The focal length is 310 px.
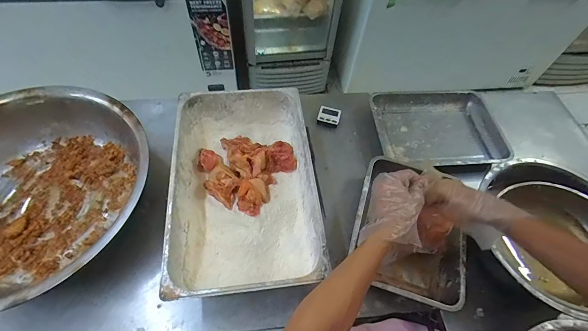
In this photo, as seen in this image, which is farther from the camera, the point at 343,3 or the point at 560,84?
the point at 560,84

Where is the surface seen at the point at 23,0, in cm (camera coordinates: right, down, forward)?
(-129.7, -79.3, 148.3)

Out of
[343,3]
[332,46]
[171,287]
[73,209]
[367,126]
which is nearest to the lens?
[171,287]

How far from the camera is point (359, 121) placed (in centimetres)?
101.0

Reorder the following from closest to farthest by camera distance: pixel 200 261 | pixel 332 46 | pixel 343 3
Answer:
pixel 200 261 < pixel 343 3 < pixel 332 46

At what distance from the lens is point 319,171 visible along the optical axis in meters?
0.90

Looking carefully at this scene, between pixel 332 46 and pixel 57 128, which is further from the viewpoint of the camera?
pixel 332 46

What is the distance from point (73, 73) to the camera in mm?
1870

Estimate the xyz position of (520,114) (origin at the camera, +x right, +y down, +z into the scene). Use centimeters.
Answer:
(80.4, -18.2, 109.7)

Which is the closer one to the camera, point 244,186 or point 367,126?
point 244,186

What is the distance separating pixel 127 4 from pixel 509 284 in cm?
191.6

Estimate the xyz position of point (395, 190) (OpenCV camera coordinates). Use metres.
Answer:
(0.173, 0.042, 0.525)

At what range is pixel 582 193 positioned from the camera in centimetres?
76.1

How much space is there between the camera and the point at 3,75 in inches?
71.79

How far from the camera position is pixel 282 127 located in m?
0.96

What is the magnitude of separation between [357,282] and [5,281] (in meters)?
0.79

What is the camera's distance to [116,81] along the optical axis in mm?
1959

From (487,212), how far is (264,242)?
48.4 centimetres

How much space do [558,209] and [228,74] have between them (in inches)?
72.04

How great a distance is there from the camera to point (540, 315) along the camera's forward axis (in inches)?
28.06

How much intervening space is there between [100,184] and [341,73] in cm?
210.0

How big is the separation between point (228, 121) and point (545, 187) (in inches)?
34.26

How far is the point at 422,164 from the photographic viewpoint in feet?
3.05
